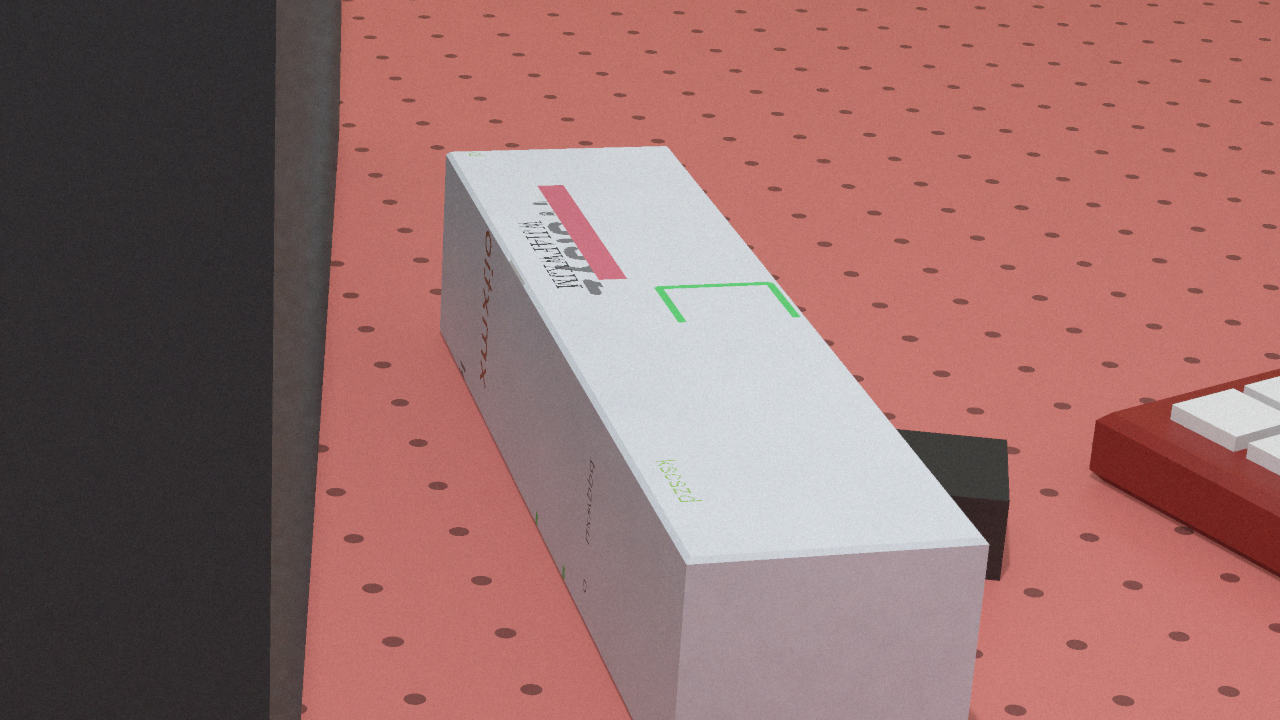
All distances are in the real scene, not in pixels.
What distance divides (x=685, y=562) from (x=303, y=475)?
0.057 m

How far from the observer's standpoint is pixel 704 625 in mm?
399

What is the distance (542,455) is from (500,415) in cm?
3.4

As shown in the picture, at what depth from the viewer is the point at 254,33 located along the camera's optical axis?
25.6 cm

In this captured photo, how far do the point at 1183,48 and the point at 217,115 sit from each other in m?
0.573

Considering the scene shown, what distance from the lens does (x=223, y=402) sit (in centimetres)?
27.0

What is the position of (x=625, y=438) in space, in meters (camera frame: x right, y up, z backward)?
(-0.002, -0.012, -0.430)

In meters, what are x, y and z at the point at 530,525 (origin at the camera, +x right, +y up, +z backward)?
(-0.019, -0.029, -0.489)

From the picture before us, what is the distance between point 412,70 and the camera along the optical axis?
2.397 ft

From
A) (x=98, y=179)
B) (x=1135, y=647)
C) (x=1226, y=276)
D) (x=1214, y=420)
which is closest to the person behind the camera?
(x=98, y=179)

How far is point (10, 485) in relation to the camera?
272 mm

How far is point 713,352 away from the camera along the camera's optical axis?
0.464 metres

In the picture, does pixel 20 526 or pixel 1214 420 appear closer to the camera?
pixel 20 526

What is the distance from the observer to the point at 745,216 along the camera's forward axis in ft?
2.107

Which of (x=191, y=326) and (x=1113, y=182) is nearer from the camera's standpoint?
(x=191, y=326)

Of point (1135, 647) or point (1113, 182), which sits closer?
point (1135, 647)

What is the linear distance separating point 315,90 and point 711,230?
119 mm

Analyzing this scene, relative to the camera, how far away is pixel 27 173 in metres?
0.259

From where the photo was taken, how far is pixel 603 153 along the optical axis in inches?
21.87

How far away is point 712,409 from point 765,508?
36 millimetres

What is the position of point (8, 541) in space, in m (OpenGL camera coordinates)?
(-0.062, -0.018, -0.274)

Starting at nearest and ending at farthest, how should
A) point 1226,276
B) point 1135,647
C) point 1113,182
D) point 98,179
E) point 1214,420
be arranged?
1. point 98,179
2. point 1135,647
3. point 1214,420
4. point 1226,276
5. point 1113,182

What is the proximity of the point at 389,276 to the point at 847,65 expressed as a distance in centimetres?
20.7
